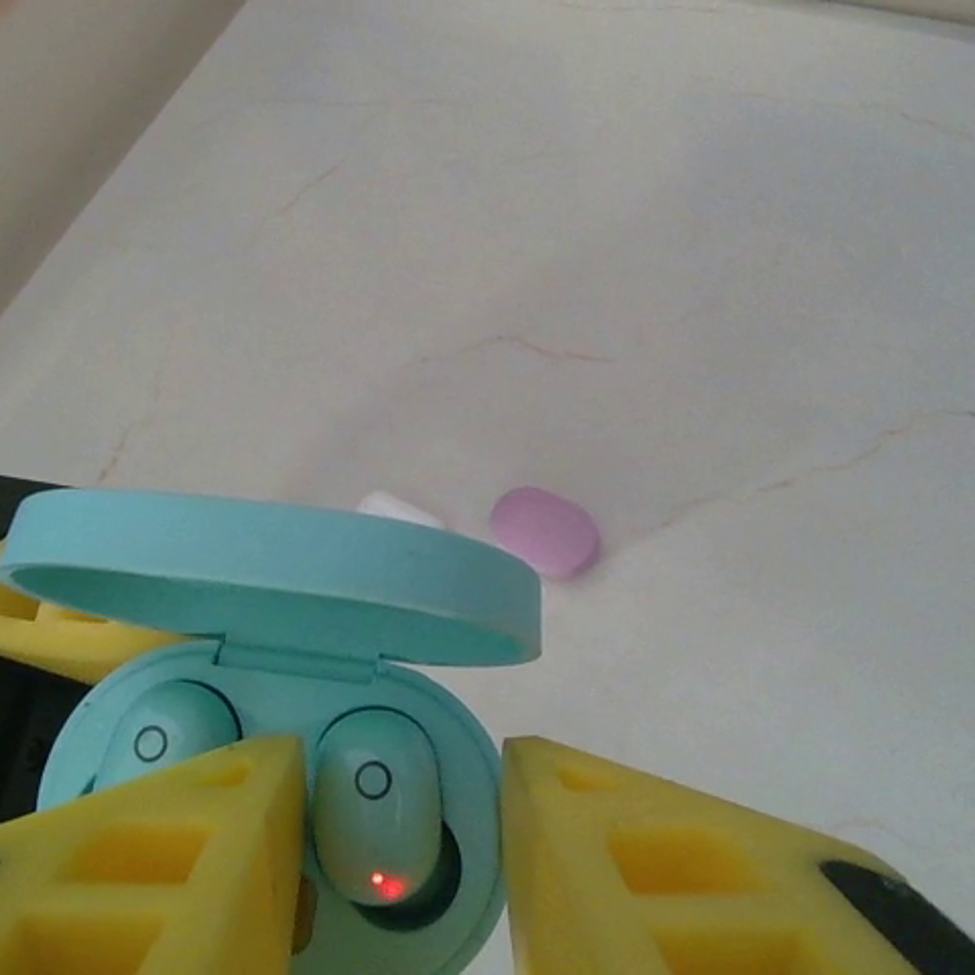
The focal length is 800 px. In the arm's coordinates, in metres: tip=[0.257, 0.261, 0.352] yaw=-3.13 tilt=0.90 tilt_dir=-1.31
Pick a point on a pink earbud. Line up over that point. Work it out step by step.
Pink earbud: pixel (541, 533)
Spot straight below the gripper: (401, 772)
Offset right in the image ~ -0.017 m (measured in the arm's xy plane; from this camera angle, the point appears right of the landing spot)
Offset up in the image ~ 0.137 m
Image right, in the arm's axes = (cos(yaw), sin(yaw)) = (cos(-3.13), sin(-3.13)) = (-1.000, -0.012)
Image up, in the arm's axes = (-sin(yaw), cos(yaw)) = (0.012, -1.000)
Move = offset right * image right + offset up * image up = -0.017 * (-1.000, -0.012) + 0.137 * (0.012, -1.000) = (0.019, -0.137) m
Target = tip + move = (0.257, 0.261) + (0.019, -0.137) = (0.276, 0.124) m
Distance to move = sqrt(0.019**2 + (-0.137)**2) = 0.138 m
Lined up before moving (within 0.02 m)? 0.138 >= 0.02, so no
